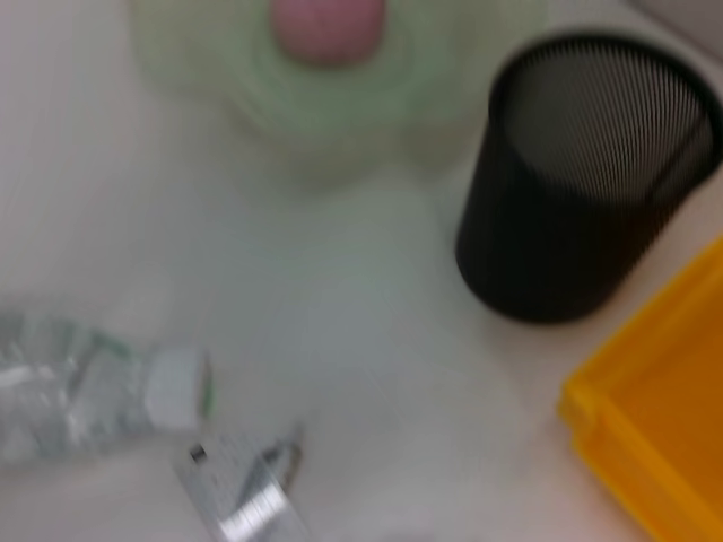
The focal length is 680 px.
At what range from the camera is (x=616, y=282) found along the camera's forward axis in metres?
0.294

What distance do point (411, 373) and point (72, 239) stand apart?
176 mm

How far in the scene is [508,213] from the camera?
0.851ft

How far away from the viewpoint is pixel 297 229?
1.110ft

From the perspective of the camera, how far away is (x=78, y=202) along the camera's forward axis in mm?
344

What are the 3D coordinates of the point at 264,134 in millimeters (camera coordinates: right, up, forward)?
(-56, 74, 368)

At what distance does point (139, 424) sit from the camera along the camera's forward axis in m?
0.288

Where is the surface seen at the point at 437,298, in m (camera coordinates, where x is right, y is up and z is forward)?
(0.032, -0.012, 0.320)

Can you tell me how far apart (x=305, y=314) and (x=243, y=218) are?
0.206 ft

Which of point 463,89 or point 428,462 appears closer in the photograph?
point 428,462

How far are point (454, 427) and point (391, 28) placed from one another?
0.237m

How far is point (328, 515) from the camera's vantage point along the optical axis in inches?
10.66

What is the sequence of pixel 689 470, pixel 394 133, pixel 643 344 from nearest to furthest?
1. pixel 643 344
2. pixel 689 470
3. pixel 394 133

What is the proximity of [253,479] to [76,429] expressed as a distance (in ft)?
0.256

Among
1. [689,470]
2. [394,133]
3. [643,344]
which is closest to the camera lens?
[643,344]

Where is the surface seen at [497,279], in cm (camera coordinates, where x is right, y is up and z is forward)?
(5.6, -0.3, 29.6)

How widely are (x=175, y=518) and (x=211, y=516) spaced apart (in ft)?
0.046

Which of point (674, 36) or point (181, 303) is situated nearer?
point (181, 303)

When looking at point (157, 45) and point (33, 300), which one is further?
point (157, 45)

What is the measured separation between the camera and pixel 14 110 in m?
0.376

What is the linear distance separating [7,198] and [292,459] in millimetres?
199

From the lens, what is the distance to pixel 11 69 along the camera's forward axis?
1.283 feet

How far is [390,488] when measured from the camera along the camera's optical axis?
0.906 feet
